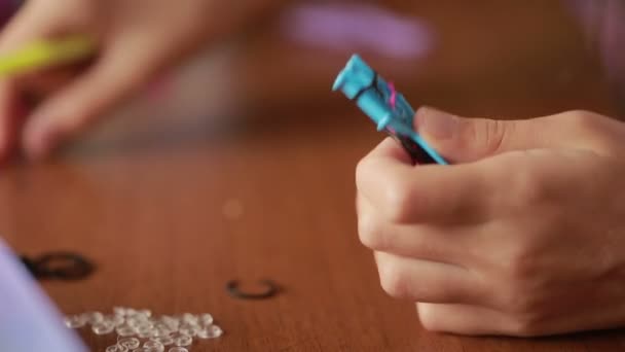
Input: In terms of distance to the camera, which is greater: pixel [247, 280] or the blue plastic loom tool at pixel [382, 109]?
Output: Pixel [247, 280].
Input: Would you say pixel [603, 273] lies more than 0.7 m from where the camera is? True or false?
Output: False.
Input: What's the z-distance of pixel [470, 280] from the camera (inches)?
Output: Approximately 17.7 in.
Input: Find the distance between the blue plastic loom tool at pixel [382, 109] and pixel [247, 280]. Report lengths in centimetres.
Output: Approximately 13.4 cm.
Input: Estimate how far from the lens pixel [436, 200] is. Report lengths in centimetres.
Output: Approximately 42.4 cm.
